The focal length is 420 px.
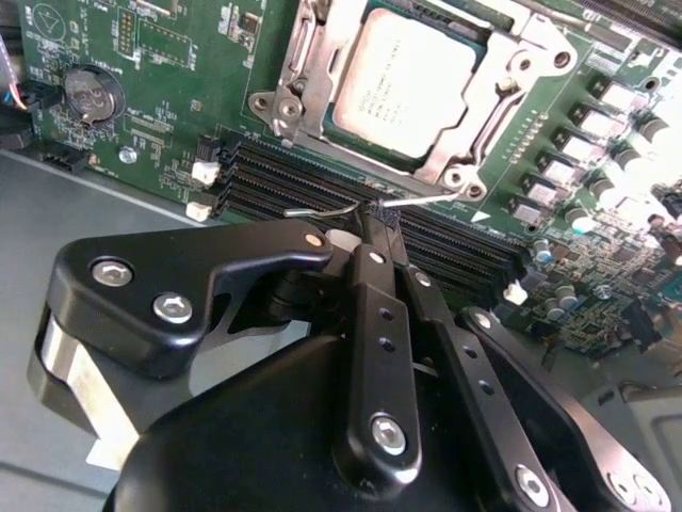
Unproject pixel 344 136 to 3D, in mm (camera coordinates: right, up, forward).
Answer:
(2, 46, 165)

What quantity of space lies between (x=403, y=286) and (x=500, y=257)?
9.0 cm

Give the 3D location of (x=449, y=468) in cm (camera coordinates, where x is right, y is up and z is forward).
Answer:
(1.8, -3.6, 7.1)

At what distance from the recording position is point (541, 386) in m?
0.098

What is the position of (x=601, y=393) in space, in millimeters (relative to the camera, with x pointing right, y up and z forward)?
(117, -62, 187)

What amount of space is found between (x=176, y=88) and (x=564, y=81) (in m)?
0.145

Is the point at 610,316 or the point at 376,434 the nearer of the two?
the point at 376,434

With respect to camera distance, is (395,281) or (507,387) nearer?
(507,387)

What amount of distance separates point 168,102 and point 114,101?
0.070ft

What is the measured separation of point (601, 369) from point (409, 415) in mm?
203

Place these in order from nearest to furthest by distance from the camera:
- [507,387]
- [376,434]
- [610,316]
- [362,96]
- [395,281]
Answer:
[376,434] < [507,387] < [395,281] < [362,96] < [610,316]

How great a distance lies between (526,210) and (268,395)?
0.140 m

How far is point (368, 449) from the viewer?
0.060 metres

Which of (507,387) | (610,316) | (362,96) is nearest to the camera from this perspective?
(507,387)

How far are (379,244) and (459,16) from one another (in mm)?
78

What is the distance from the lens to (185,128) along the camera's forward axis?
0.177 meters

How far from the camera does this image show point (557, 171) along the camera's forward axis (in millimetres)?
159

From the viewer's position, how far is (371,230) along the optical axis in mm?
142

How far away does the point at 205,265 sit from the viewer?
0.086 m

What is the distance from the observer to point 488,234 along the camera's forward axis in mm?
188

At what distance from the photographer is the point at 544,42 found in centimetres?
13.7

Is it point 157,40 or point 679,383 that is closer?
point 157,40

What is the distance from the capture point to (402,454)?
62 millimetres
